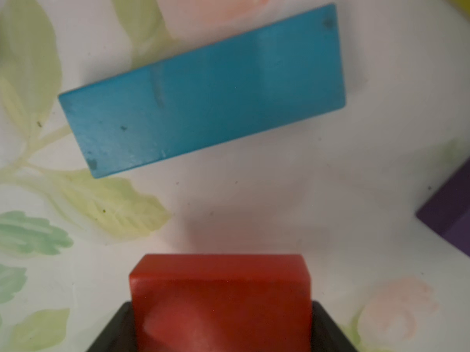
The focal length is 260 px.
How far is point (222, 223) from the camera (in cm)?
11.6
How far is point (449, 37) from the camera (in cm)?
8.9
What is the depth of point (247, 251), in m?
0.120
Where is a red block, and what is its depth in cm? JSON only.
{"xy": [215, 306], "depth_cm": 8.3}
